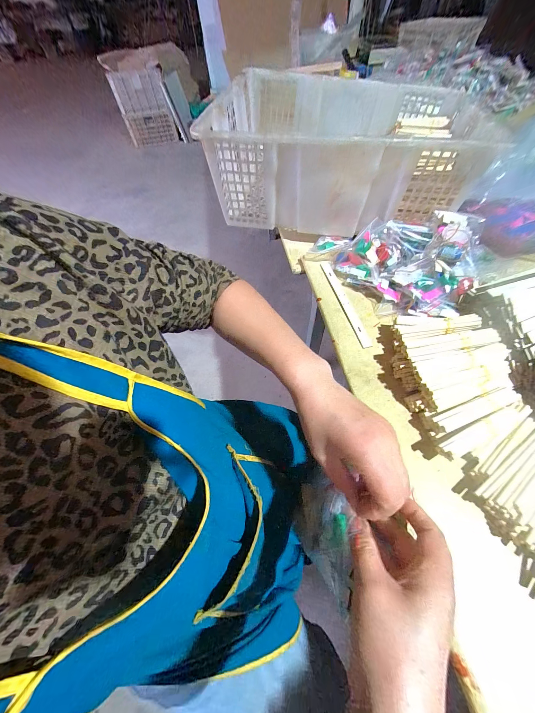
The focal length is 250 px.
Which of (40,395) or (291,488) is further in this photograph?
(291,488)

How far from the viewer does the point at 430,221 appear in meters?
0.451

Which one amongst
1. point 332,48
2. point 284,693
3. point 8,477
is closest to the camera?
point 8,477

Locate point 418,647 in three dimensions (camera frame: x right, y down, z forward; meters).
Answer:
(0.095, 0.183, 0.157)

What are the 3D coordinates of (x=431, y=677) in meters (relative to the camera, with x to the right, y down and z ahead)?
(0.099, 0.194, 0.151)

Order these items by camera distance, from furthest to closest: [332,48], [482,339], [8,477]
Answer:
1. [332,48]
2. [482,339]
3. [8,477]

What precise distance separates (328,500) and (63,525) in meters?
0.246

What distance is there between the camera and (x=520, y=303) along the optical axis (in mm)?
327

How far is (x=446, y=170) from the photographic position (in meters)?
0.387

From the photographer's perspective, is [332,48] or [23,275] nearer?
[23,275]

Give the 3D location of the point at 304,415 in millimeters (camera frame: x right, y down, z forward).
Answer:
(36, 57, 243)

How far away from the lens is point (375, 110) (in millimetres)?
607

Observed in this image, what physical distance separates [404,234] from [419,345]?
0.229 metres

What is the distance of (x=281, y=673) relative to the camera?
36.3 cm

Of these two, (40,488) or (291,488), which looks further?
(291,488)

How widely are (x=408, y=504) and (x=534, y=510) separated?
0.120m

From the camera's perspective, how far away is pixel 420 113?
22.96 inches

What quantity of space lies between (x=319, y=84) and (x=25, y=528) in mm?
810

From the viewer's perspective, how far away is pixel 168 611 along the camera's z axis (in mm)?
291

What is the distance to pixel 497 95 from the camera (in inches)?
34.72

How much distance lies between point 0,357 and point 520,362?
0.516 metres

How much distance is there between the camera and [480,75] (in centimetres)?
90.1

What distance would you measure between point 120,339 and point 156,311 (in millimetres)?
51
